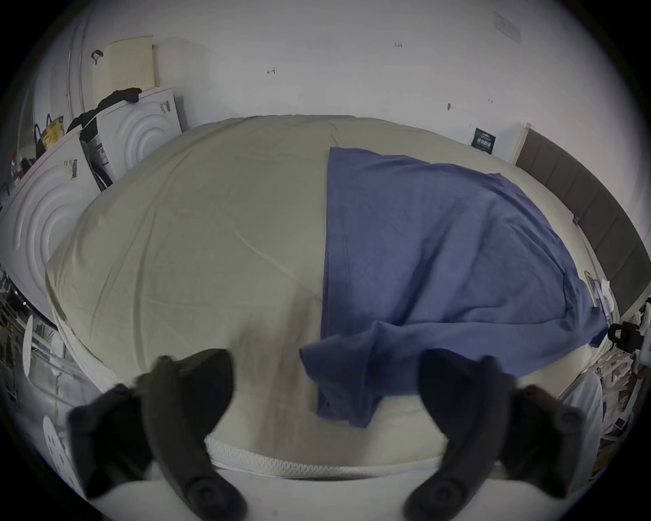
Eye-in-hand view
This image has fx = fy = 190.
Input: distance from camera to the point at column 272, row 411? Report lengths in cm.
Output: about 10.6 centimeters
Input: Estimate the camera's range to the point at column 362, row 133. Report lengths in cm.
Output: about 51.2 centimeters
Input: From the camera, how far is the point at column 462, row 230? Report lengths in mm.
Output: about 225 millimeters
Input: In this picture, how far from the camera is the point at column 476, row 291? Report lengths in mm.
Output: about 169 millimeters
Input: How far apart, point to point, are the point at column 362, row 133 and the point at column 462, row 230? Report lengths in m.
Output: about 0.463 meters
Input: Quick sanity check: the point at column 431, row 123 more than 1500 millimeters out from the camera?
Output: no
